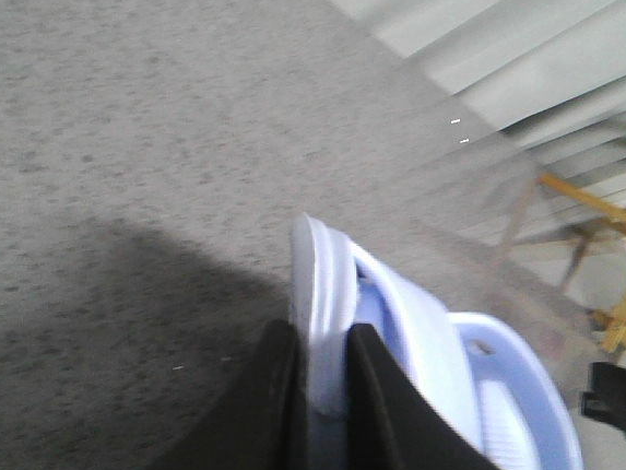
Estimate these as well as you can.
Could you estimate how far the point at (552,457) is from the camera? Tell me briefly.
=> The point at (552,457) sits 23.2 centimetres from the camera.
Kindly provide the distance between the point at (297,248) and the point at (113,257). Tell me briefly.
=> The distance from the point at (297,248) to the point at (113,257) is 12.8 centimetres.
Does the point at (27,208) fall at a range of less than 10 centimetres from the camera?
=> no
